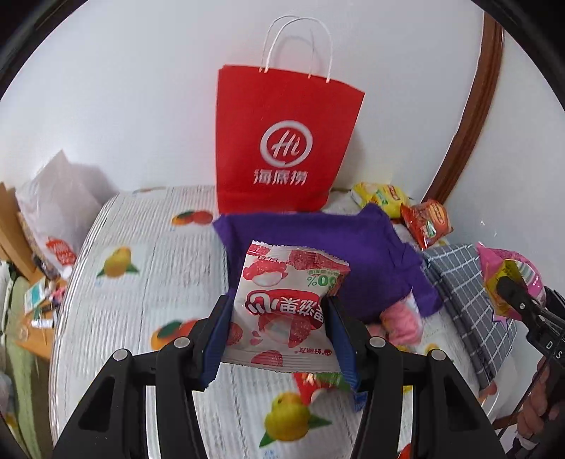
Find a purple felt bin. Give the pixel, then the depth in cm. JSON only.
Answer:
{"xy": [359, 259], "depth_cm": 37.6}

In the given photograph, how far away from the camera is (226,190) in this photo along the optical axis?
1.238 ft

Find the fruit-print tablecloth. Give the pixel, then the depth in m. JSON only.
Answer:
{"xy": [141, 282], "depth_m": 0.278}

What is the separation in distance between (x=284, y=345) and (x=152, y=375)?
0.215 feet

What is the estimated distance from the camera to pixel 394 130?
0.443 m

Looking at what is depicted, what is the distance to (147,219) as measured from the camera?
0.372m

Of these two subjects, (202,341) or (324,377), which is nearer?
(202,341)

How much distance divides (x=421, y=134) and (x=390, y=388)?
2.137 ft

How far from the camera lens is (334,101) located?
27.2 cm

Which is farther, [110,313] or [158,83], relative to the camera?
[158,83]

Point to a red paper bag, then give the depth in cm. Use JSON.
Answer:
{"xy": [283, 141], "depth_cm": 31.6}

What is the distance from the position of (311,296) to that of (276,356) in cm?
3.6

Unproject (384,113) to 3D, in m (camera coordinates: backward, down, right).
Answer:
(-0.406, -0.316, 0.254)

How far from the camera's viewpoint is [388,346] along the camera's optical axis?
0.071 metres

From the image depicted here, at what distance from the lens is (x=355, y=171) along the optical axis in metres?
0.527

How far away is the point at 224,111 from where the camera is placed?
0.856 feet

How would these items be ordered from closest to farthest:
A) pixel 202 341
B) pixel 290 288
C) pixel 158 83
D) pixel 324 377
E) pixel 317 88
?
pixel 202 341, pixel 290 288, pixel 324 377, pixel 317 88, pixel 158 83

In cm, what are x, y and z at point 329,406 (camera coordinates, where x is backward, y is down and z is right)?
(-20.1, 19.3, 6.1)

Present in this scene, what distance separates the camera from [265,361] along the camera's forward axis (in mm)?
99

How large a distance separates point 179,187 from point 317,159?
0.317 metres
